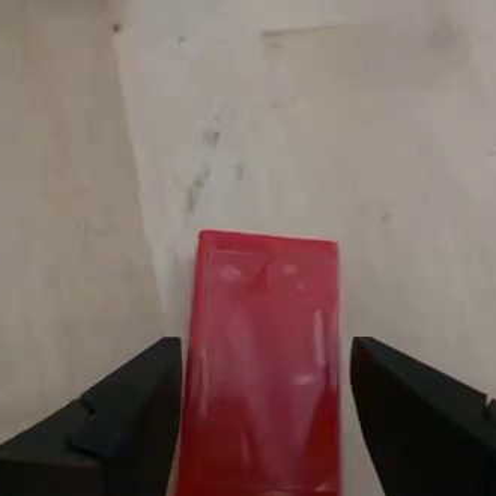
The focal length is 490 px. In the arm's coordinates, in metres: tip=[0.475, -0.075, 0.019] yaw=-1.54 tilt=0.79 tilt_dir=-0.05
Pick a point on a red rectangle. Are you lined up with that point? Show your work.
Red rectangle: at (265, 286)
Spot straight below the gripper: (266, 355)
Offset right in the image ≈ 0.000 m
Offset up in the image ≈ 0.016 m
Image right, in the arm's axes = (cos(yaw), sin(yaw)) = (cos(-1.54), sin(-1.54)) = (0.031, -1.000)
Image up, in the arm's axes = (-sin(yaw), cos(yaw)) = (1.000, 0.031)
Move = offset right × image right + offset up × image up = 0.000 × (0.031, -1.000) + 0.016 × (1.000, 0.031) = (0.016, 0.000) m
New position = tip + move = (0.475, -0.075) + (0.016, 0.000) = (0.491, -0.075) m
Distance to move = √(0.016² + 0.000²) = 0.016 m
Lined up (within 0.02 m)? 0.016 < 0.02, so yes
